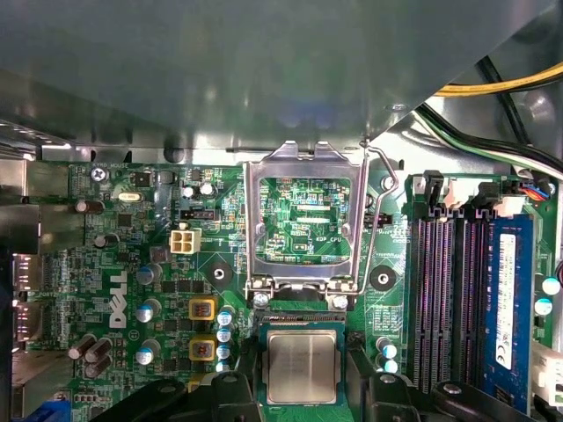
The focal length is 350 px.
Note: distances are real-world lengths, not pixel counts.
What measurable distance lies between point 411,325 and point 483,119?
0.347 ft

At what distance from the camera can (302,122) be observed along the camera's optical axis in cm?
11.2

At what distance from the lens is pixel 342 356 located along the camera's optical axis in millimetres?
148

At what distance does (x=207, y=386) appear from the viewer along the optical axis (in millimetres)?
107

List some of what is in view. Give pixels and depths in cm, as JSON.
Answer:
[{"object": "cpu", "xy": [303, 364], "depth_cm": 14.9}, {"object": "green motherboard", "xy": [114, 264], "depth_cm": 16.0}, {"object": "blue-labelled memory stick", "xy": [508, 300], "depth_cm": 13.8}]

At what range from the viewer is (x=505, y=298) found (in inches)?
5.50

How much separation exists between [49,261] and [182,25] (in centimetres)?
14.8

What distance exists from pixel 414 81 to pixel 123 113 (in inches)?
3.32

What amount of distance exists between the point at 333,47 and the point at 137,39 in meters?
0.034

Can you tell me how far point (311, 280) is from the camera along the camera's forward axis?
0.156 m

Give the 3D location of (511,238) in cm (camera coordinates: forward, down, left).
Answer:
(13.8, 0.9, -9.2)

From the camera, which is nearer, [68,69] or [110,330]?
[68,69]

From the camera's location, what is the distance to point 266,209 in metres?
0.159

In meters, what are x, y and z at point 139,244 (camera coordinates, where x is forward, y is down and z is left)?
(0.159, 0.013, 0.065)

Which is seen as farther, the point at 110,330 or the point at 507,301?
the point at 110,330

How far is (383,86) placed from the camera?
77mm

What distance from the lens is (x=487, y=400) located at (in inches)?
3.83
